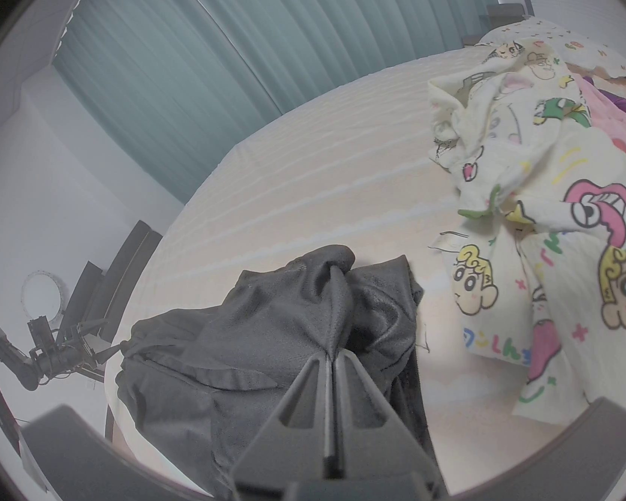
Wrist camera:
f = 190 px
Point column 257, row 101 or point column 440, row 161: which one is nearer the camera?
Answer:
Point column 440, row 161.
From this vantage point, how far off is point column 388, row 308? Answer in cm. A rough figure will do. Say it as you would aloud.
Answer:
Twelve centimetres.
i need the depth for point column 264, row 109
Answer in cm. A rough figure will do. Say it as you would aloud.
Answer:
One hundred twenty-six centimetres.
